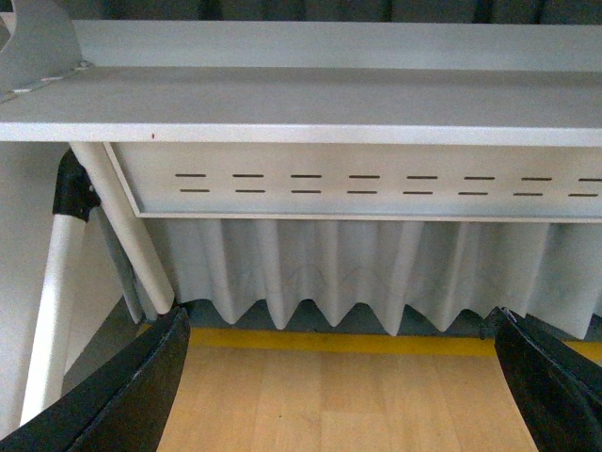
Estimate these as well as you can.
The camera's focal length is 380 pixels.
If I'm looking through this camera, how far away is the white pleated curtain at (x=357, y=269) in cm?
Approximately 76 centimeters

If I'm looking through this camera, how far away is the white slanted leg at (x=127, y=235) in cm?
Approximately 60 centimeters

If I'm looking through this camera, how far away is the surface at (x=102, y=389) in cm?
Approximately 7 centimeters

If I'm looking through this camera, how far away is the surface at (x=118, y=157) in cm?
Approximately 51 centimeters

If I'm looking through this camera, how far away is the surface at (x=287, y=260) in cm?
Approximately 74 centimeters

If I'm looking through this camera, how far away is the surface at (x=338, y=383) in cm?
Approximately 73 centimeters

the surface at (x=78, y=165) vs the surface at (x=269, y=432), which is further away
The surface at (x=269, y=432)

